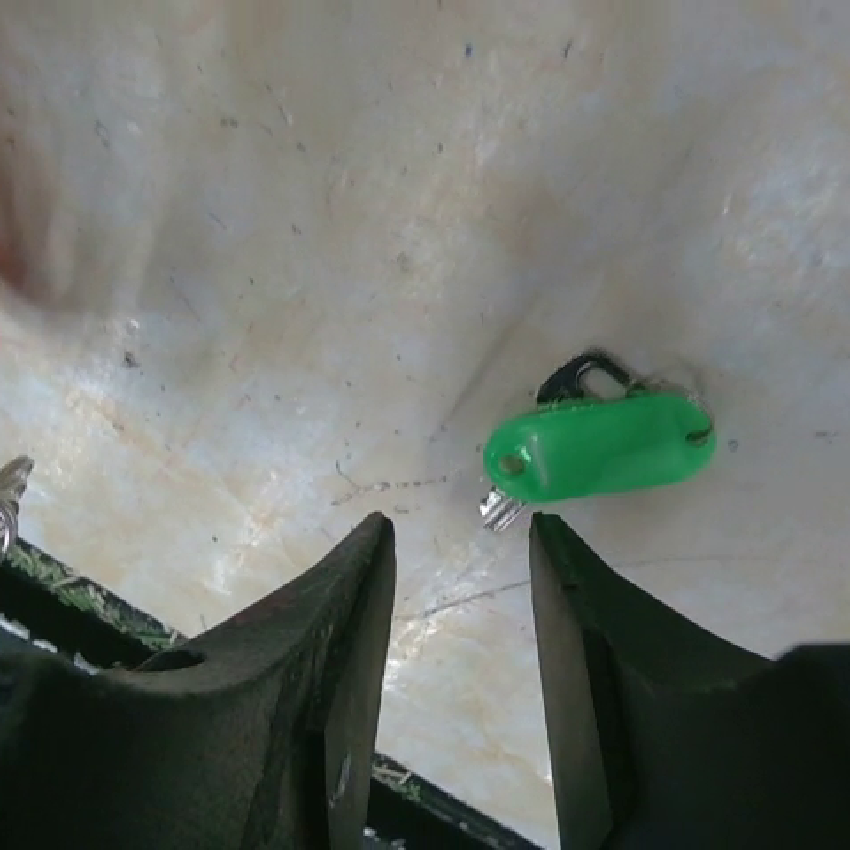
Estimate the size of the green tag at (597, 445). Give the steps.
Actual size: about 4.8 cm
Endpoints: (486, 461), (714, 430)
Size in the image = sqrt((714 - 486)^2 + (461 - 430)^2) = 230 px
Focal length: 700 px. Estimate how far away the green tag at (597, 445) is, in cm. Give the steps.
Depth = focal length * actual size / size in the image = 700 * 4.8 / 230 = 14.6 cm
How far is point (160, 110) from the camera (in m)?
0.132
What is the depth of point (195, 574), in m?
0.200
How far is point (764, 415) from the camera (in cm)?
13.8
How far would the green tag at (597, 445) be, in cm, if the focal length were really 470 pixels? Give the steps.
Depth = focal length * actual size / size in the image = 470 * 4.8 / 230 = 9.8 cm
